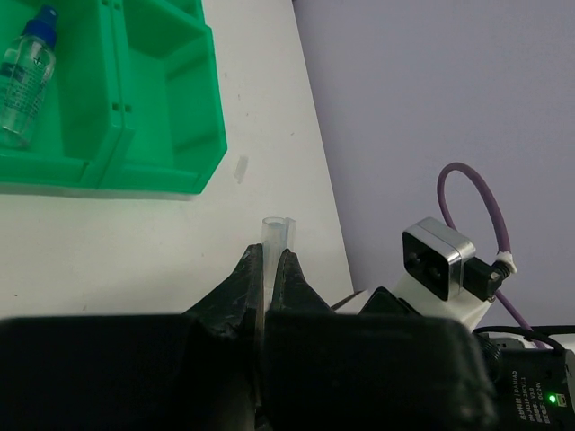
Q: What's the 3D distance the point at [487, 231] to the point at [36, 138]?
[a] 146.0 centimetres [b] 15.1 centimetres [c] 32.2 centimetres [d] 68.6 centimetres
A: d
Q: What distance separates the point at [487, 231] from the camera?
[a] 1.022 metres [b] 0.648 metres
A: b
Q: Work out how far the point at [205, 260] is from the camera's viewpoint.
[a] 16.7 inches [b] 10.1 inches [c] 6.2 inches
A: a
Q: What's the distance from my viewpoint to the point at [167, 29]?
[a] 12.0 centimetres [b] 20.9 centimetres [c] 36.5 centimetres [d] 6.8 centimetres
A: c
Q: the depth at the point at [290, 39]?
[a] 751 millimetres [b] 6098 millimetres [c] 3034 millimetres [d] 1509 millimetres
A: a
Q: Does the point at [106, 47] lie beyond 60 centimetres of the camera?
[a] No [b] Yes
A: a
